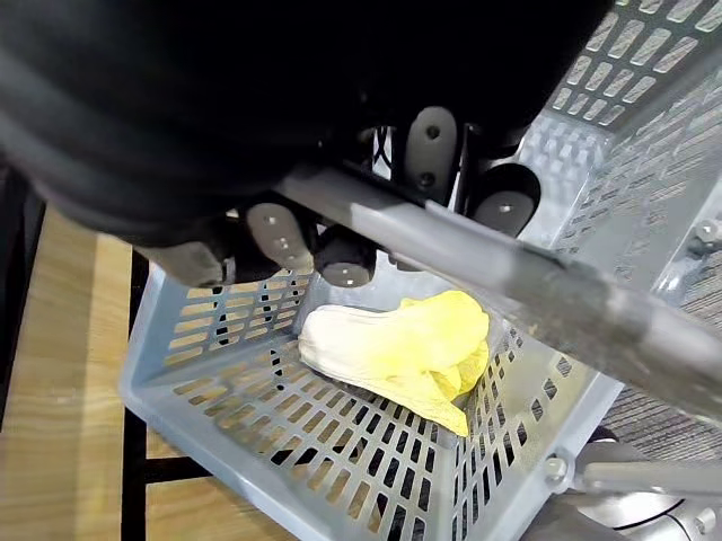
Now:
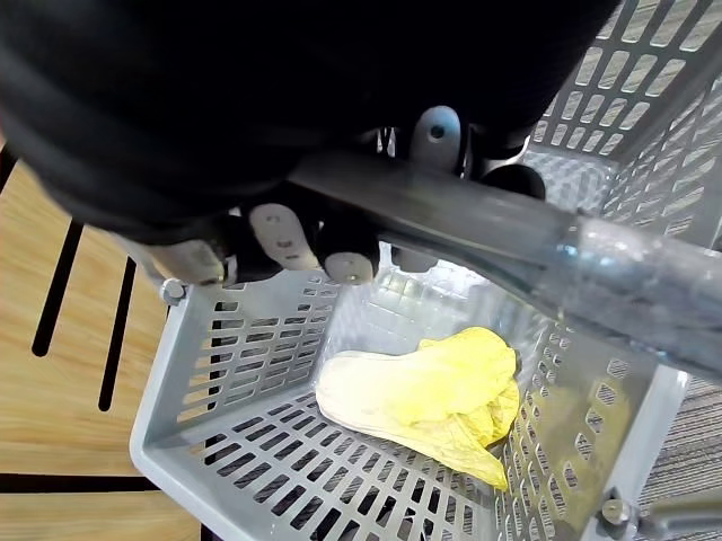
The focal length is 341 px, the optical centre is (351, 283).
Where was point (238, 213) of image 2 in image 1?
on the gripper
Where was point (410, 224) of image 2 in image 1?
on the gripper
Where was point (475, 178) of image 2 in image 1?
on the gripper
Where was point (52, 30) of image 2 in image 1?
on the gripper
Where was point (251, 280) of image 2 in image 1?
on the gripper
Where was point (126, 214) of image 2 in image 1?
on the gripper
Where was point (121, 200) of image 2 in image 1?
on the gripper
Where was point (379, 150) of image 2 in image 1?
on the gripper
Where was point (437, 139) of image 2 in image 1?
on the gripper
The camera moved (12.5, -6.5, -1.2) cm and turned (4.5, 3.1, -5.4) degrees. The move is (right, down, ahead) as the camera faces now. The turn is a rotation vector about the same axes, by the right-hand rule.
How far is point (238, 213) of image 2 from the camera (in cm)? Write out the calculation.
Same point in image 1: it moves with the camera, so can't triangulate
Estimated depth ≈ 8.8 cm
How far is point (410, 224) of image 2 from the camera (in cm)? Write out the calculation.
Same point in image 1: it moves with the camera, so can't triangulate
Estimated depth ≈ 7.2 cm
